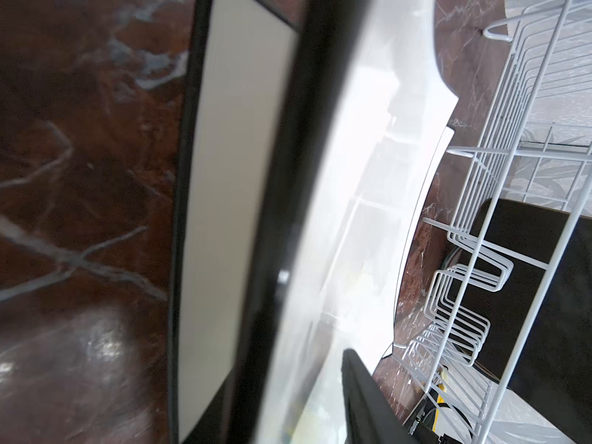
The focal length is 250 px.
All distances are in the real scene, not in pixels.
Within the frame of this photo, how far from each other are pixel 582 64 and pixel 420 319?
46.2 cm

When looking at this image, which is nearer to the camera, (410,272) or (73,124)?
(73,124)

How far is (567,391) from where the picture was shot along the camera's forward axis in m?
0.255

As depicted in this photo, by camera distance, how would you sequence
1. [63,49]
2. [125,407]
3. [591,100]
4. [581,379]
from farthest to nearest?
[591,100] → [581,379] → [125,407] → [63,49]

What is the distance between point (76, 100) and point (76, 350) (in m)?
0.076

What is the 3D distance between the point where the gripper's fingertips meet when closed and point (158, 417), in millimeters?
78

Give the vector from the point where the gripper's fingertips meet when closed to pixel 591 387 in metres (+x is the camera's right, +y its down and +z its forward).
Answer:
(0.290, 0.101, 0.146)

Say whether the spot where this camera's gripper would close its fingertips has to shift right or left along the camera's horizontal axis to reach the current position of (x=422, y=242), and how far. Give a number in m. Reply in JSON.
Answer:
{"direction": "right", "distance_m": 0.156}

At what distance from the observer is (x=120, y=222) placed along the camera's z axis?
0.280 ft

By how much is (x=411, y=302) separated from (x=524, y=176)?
0.724 meters

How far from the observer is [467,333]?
1.136 ft

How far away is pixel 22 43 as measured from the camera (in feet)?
0.201

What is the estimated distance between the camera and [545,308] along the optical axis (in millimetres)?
280

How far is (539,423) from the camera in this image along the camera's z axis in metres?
0.715

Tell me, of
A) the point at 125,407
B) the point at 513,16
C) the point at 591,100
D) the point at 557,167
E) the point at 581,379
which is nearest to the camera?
the point at 125,407

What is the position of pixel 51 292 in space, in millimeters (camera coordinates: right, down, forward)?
(-75, 20, 79)

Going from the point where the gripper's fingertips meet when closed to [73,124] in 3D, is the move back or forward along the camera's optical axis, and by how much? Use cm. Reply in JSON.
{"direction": "back", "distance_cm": 2.3}

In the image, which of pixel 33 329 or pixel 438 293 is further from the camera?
pixel 438 293

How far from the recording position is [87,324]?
0.087 meters

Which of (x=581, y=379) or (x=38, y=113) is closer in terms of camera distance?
(x=38, y=113)

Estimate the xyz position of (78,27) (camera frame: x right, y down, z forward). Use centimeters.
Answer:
(-5.7, -4.8, 6.6)

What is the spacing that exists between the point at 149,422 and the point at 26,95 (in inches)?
4.98

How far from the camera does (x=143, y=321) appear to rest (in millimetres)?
100

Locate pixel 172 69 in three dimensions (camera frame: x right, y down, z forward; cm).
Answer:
(-4.0, -4.7, 8.3)

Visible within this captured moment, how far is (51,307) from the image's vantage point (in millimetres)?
80
